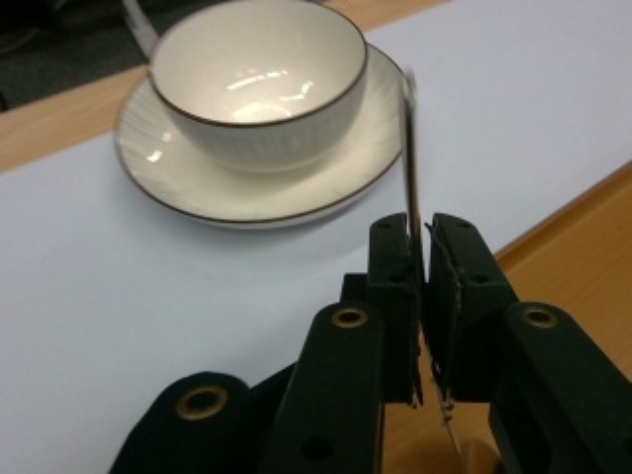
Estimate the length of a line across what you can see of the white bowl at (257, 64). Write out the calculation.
Real size ~ 10.6 cm
Edges: (155, 85), (364, 85)
Size in the image = 364 - 155 = 209 px
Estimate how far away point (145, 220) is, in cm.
25.3
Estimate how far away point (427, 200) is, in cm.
26.4
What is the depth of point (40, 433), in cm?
18.9
